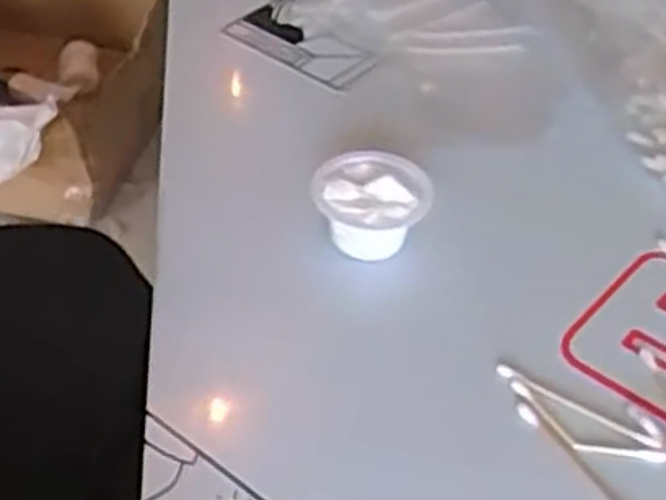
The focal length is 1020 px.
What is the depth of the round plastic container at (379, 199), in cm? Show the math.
Edges: (311, 199), (433, 199)
Real span ≈ 5.7 cm
Span in the image = 433 - 311 = 122 px
Depth = focal length · real span / span in the image = 1020 · 5.7 / 122 = 47.7 cm
